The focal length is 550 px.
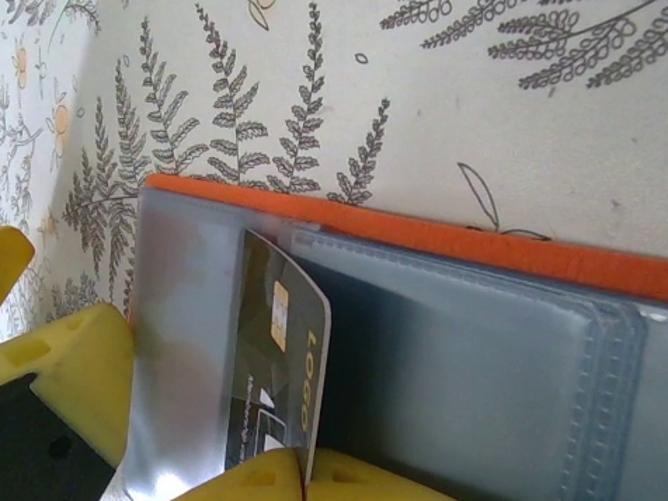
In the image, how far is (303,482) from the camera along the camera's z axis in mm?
77

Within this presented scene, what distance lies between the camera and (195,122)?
13.9 cm

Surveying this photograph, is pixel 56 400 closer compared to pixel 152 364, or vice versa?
pixel 56 400

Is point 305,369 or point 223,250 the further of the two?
point 223,250

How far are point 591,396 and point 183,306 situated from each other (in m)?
0.099

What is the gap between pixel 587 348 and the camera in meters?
0.069

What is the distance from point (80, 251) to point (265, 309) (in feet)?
0.386

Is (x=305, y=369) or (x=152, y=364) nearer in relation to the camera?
(x=305, y=369)

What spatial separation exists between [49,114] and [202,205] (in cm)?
12.8

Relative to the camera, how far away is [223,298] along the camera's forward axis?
126mm

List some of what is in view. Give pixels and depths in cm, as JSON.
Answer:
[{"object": "black credit card", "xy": [281, 354], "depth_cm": 10.3}, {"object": "orange-red card holder", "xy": [517, 263], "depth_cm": 7.8}]

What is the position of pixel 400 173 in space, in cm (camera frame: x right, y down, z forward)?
(1.1, -1.3, 9.5)

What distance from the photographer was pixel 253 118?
12.3 cm

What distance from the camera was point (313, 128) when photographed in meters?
0.110

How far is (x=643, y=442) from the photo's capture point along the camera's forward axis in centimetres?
6.4

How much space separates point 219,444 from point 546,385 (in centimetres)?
8.3

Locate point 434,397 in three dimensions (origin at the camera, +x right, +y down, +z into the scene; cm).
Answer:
(1.5, 2.2, 8.4)

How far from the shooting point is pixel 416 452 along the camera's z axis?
8.7 centimetres
